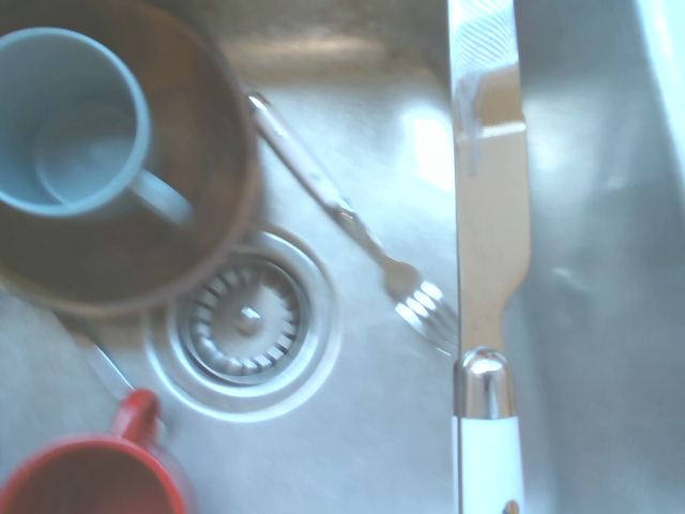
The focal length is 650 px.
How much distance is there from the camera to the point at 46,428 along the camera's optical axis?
38.5 centimetres

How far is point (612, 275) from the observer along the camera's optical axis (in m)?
0.385

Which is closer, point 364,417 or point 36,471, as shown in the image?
point 36,471

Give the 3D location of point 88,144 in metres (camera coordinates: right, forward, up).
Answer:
(-0.153, 0.391, 0.064)

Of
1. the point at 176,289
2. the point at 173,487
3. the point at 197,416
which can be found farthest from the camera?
the point at 197,416

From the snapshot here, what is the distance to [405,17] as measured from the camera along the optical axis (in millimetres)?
426

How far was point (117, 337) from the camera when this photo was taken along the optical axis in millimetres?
396

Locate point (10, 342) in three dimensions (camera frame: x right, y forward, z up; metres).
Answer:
(-0.199, 0.390, -0.054)

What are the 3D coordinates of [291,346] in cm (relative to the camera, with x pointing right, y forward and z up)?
(-3.3, 41.0, -6.0)

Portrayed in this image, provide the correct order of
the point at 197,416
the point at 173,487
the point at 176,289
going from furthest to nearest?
the point at 197,416 → the point at 176,289 → the point at 173,487

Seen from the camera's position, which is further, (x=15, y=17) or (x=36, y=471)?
(x=15, y=17)

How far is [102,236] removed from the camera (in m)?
0.395

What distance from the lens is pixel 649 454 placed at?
0.374 metres

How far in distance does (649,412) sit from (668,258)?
9.0 cm

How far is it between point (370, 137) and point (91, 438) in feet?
0.789

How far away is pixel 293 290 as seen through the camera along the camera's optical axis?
1.368 ft

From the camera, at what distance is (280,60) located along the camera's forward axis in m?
0.425

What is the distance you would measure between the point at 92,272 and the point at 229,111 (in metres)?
0.125

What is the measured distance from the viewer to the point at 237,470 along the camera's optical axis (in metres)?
0.388

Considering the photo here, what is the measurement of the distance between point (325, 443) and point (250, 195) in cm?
15.6

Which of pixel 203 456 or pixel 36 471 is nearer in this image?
pixel 36 471

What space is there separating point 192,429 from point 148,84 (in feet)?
0.702

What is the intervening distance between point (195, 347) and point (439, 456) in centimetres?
16.5
